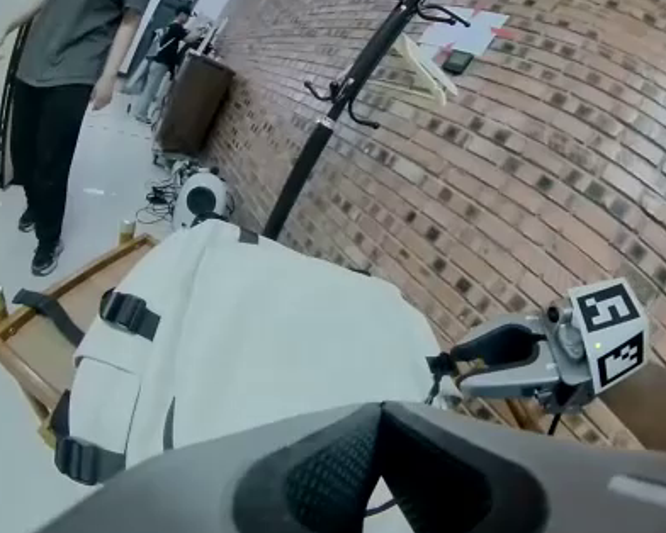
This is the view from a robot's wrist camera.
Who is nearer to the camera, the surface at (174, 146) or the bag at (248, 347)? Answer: the bag at (248, 347)
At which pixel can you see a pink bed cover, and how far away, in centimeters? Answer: not in frame
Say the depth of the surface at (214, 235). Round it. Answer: 30 cm
